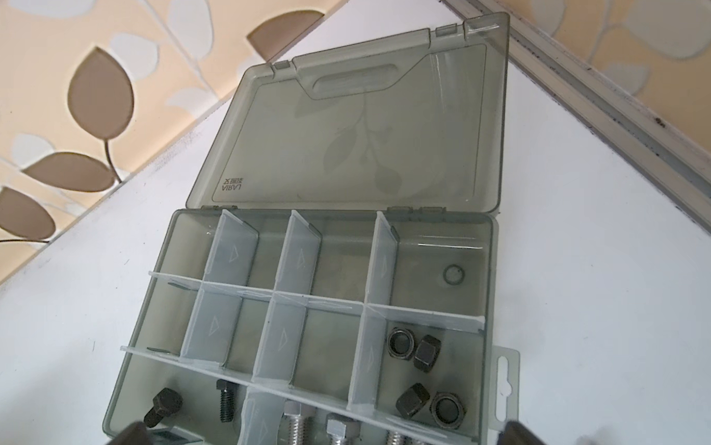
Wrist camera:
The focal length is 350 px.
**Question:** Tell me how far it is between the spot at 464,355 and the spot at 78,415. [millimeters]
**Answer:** 404 mm

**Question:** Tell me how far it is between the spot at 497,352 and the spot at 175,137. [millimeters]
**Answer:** 465 mm

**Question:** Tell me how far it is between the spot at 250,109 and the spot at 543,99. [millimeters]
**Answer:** 304 mm

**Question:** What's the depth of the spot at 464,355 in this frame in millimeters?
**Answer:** 246 mm

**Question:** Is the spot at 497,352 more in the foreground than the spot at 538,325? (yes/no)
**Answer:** yes

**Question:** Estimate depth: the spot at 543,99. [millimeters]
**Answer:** 306 mm

